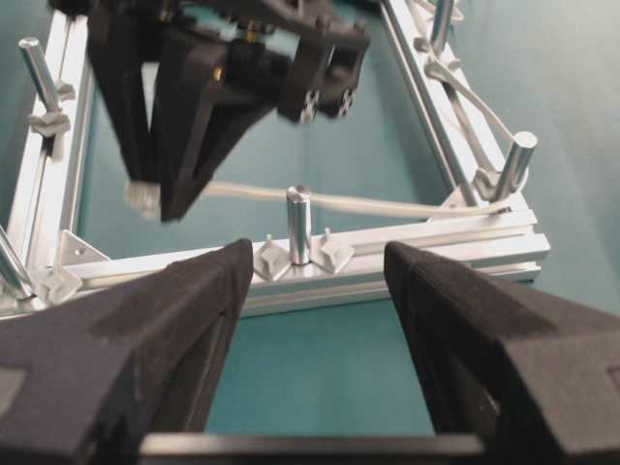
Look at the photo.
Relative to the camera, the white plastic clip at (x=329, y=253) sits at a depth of 34.1 centimeters.
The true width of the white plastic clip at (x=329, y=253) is 2.1 centimeters.
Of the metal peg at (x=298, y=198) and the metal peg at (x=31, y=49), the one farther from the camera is the metal peg at (x=31, y=49).
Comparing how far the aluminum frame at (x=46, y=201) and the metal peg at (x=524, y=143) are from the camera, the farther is the aluminum frame.
